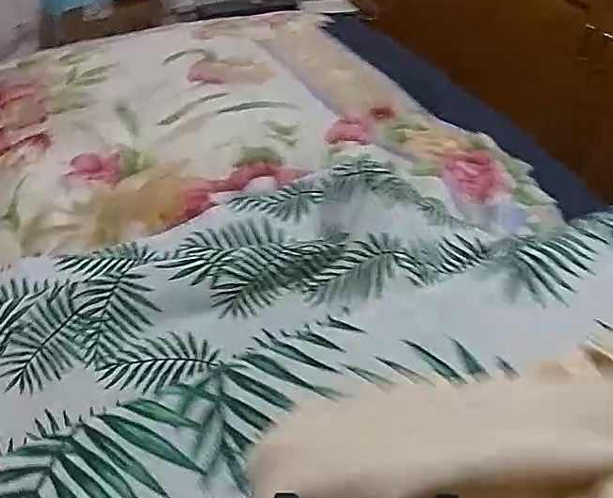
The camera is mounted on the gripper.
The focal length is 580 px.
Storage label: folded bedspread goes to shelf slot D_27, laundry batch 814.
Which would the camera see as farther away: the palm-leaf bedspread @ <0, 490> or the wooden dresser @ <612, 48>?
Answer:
wooden dresser
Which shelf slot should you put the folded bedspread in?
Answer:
The folded bedspread should go in shelf slot D_27.
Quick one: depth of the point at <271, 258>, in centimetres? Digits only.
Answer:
57.3
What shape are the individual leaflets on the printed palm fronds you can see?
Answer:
The leaflets are long and narrow with pointed tips.
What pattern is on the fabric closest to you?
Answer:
The closest fabric has a pattern of leafy palm fronds.
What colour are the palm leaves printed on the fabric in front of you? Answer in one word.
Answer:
Green
